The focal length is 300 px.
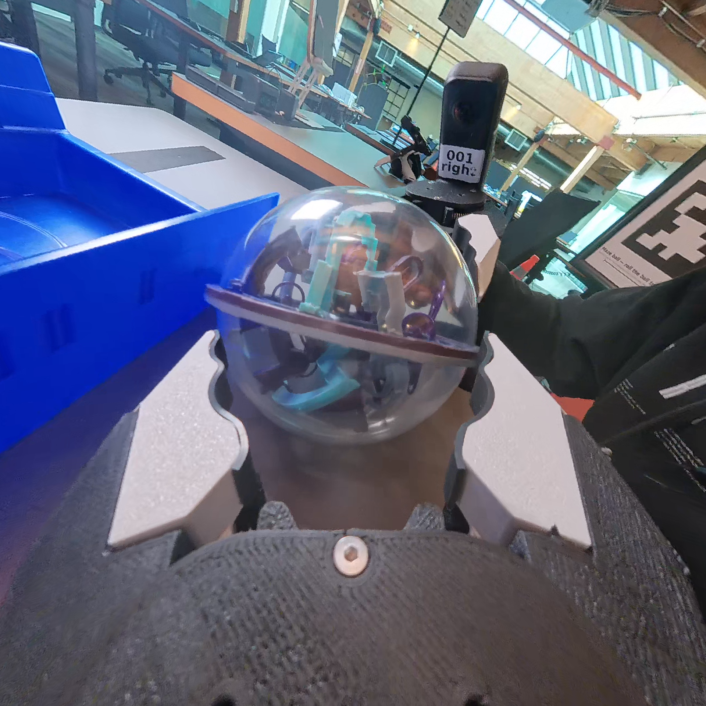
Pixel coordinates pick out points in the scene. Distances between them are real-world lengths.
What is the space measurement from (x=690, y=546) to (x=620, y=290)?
11.98 inches

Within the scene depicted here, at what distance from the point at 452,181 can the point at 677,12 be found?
591.5 cm

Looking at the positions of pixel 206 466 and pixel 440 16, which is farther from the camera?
pixel 440 16

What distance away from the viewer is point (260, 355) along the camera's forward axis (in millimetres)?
125

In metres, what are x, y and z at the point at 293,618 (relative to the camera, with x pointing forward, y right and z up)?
(0.043, -0.009, -0.039)

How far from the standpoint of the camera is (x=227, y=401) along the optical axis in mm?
104

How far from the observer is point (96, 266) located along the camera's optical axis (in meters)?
0.12

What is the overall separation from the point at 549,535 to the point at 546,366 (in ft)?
1.39

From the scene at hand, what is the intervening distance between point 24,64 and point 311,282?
316 millimetres

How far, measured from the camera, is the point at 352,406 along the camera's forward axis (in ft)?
0.42

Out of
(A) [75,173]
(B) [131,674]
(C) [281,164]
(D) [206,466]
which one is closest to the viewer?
(B) [131,674]

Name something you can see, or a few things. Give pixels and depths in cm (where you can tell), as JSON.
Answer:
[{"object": "maze ball", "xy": [343, 317]}, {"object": "blue bin", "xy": [95, 298], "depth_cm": 13.0}]

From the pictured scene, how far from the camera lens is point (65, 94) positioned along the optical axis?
7.277ft

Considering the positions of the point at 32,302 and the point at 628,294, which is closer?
the point at 32,302

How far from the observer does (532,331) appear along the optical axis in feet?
1.31

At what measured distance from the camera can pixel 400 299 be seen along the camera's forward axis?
0.403 feet

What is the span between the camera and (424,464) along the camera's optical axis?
0.24m

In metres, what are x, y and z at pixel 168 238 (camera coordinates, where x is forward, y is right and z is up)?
(0.151, -0.094, 0.058)
